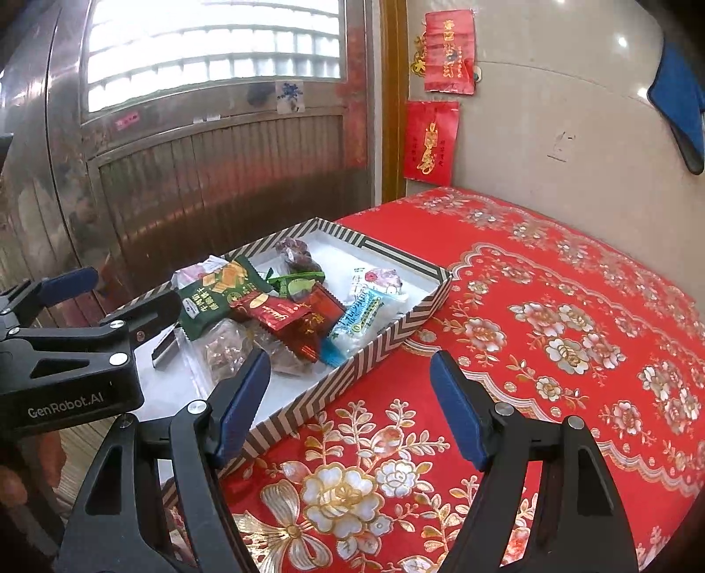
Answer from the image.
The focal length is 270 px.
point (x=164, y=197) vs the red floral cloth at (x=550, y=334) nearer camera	The red floral cloth at (x=550, y=334)
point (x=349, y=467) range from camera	15.1 cm
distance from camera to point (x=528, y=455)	5.0 cm
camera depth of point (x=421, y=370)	21.6 cm
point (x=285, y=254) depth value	29.7 cm
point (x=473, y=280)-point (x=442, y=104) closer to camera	Point (x=473, y=280)
